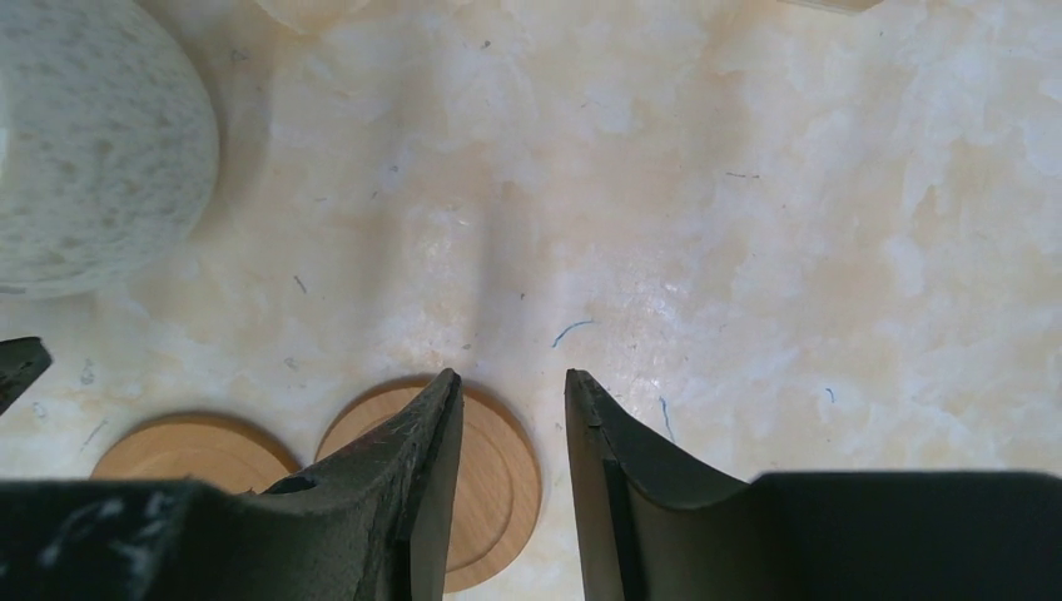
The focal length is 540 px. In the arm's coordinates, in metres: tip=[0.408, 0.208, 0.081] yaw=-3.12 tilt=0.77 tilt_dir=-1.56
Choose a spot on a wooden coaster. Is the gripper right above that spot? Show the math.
Wooden coaster: at (197, 445)
Spot straight below the gripper: (518, 341)
Gap right in the image ~ -0.123 m
Gap up in the image ~ -0.040 m
Image right, in the arm's axes = (cos(yaw), sin(yaw)) = (cos(-3.12), sin(-3.12)) = (-1.000, -0.022)
Image up, in the arm's axes = (-sin(yaw), cos(yaw)) = (0.022, -1.000)
Move = gap right * image right + gap up * image up = -0.123 * (-1.000, -0.022) + (-0.040) * (0.022, -1.000) = (0.122, 0.043) m
New position = tip + move = (0.408, 0.208) + (0.122, 0.043) = (0.530, 0.251) m
Length of the move = sqrt(0.122**2 + 0.043**2) = 0.129 m
Lined up (within 0.02 m)? 0.129 >= 0.02, so no
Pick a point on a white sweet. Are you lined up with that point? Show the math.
White sweet: at (108, 125)
Spot straight below the gripper: (518, 341)
Gap right in the image ~ -0.107 m
Gap up in the image ~ 0.067 m
Image right, in the arm's axes = (cos(yaw), sin(yaw)) = (cos(-3.12), sin(-3.12)) = (-1.000, -0.022)
Image up, in the arm's axes = (-sin(yaw), cos(yaw)) = (0.022, -1.000)
Move = gap right * image right + gap up * image up = -0.107 * (-1.000, -0.022) + 0.067 * (0.022, -1.000) = (0.108, -0.065) m
New position = tip + move = (0.408, 0.208) + (0.108, -0.065) = (0.516, 0.143) m
Length of the move = sqrt(0.108**2 + (-0.065)**2) = 0.126 m
Lined up (within 0.02 m)? 0.126 >= 0.02, so no
